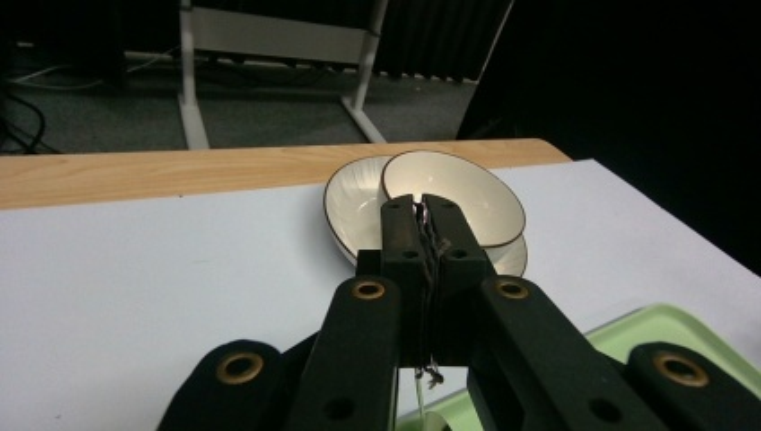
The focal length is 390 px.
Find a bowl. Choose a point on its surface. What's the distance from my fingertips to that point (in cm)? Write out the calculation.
Where the fingertips would meet: pixel (413, 241), depth ≈ 11.4 cm
Bowl: pixel (420, 173), depth ≈ 33.2 cm
Forward = object depth - fingertip depth = 33.2 - 11.4 = 21.8 cm
Right of the fingertips ≈ 2.4 cm
Down from the fingertips ≈ -4.4 cm
Distance = √(forward² + right² + down²) = √(21.8² + 2.4² + (-4.4)²) = 22.4 cm
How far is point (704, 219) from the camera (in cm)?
85.5
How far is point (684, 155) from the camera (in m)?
0.88
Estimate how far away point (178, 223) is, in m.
0.30
